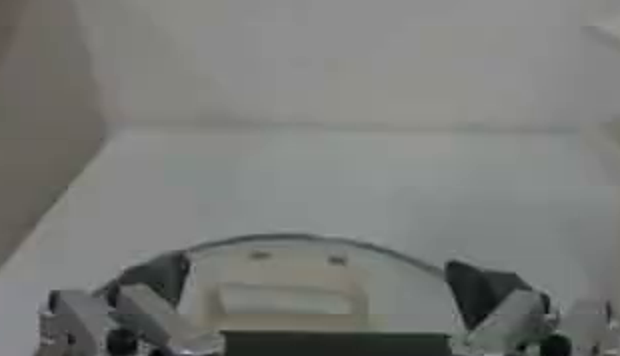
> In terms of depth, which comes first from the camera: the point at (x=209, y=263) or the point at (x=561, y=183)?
the point at (x=209, y=263)
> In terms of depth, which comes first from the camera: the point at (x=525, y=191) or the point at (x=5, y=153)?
the point at (x=525, y=191)
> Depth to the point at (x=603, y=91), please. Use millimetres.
678 mm
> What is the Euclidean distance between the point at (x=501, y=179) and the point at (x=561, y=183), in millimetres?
51 mm
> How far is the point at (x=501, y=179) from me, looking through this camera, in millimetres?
600 mm
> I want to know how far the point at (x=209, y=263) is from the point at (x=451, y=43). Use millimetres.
355 mm
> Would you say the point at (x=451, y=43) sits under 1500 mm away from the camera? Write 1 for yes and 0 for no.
1
